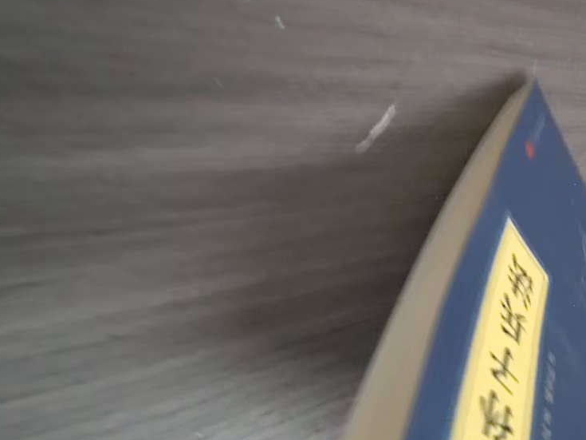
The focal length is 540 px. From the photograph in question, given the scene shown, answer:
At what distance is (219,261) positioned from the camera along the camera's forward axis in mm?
183

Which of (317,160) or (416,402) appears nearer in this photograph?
(416,402)

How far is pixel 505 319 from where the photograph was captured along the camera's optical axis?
14.8 cm

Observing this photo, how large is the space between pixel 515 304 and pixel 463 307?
0.096ft

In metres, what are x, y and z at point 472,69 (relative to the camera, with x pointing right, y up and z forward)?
(0.074, 0.060, 0.220)

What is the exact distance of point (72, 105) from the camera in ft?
0.561

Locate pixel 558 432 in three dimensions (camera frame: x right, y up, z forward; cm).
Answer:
(7.9, -6.1, 14.5)

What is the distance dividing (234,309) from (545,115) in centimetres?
15.3

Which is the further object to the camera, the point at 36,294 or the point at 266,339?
the point at 266,339

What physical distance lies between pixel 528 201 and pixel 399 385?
0.099m

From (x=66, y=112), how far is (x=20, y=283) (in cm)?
4.2

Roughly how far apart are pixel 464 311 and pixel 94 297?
99 millimetres

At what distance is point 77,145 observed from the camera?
6.74 inches

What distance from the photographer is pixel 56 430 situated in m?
0.168

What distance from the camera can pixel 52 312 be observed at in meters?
0.169

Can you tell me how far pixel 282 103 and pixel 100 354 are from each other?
86 millimetres

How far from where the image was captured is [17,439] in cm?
16.5

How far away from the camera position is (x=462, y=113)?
218mm

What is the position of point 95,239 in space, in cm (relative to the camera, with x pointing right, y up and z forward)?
(-4.8, -0.6, 17.2)

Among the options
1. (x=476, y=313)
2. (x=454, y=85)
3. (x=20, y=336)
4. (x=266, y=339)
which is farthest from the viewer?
(x=454, y=85)

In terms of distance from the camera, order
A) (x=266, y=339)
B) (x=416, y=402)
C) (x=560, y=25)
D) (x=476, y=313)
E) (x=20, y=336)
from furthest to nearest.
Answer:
1. (x=560, y=25)
2. (x=266, y=339)
3. (x=20, y=336)
4. (x=476, y=313)
5. (x=416, y=402)

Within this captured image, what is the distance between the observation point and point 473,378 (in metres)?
0.129

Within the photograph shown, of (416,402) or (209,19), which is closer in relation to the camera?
(416,402)
